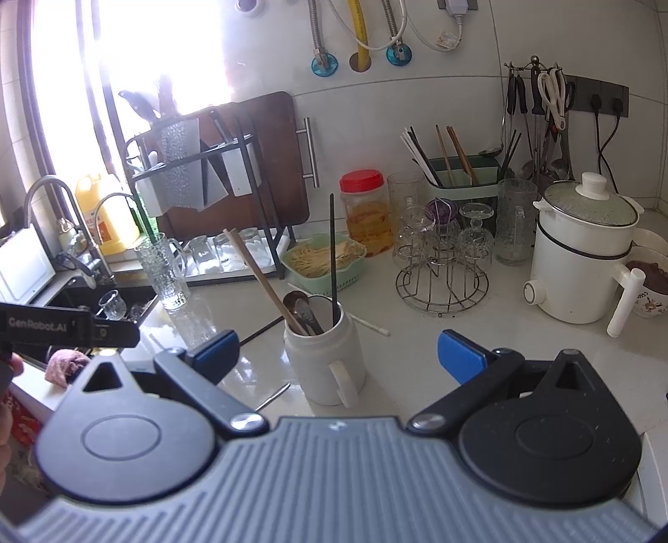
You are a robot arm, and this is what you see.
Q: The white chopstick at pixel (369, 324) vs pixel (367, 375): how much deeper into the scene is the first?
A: From the camera, the white chopstick at pixel (369, 324) is more distant than pixel (367, 375) by 8.1 centimeters.
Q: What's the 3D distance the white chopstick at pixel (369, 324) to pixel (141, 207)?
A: The direct distance between the white chopstick at pixel (369, 324) and pixel (141, 207) works out to 54.7 centimeters.
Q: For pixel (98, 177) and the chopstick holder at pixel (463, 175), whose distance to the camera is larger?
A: For pixel (98, 177) versus the chopstick holder at pixel (463, 175), the deeper object is pixel (98, 177).
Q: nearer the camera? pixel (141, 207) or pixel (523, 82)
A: In the comparison between pixel (141, 207) and pixel (523, 82), the closer to the camera is pixel (523, 82).
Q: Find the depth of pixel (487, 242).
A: The image puts pixel (487, 242) at a depth of 48.6 centimeters.
